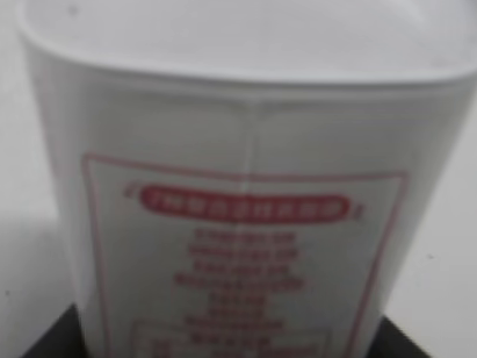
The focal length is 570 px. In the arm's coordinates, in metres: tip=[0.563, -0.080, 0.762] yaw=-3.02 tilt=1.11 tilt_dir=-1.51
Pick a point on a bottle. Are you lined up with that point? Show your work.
Bottle: pixel (239, 288)
Going straight down, the gripper lands at: (215, 353)
Offset right in the picture ≈ -0.004 m
Offset up in the picture ≈ -0.016 m, after correcting for the viewing angle (in raw pixels, the point is above the landing spot)
Picture right, in the arm's axes = (cos(yaw), sin(yaw)) = (cos(-3.02), sin(-3.02)) = (-0.993, -0.121)
Picture up, in the arm's axes = (-sin(yaw), cos(yaw)) = (0.121, -0.993)
Move = offset right · picture right + offset up · picture up = -0.004 · (-0.993, -0.121) + (-0.016) · (0.121, -0.993) = (0.002, 0.016) m
Goal = tip + move = (0.563, -0.080) + (0.002, 0.016) = (0.565, -0.064) m
Length of the move = √(0.002² + 0.016²) = 0.016 m
Lined up (within 0.02 m)? 0.016 < 0.02, so yes
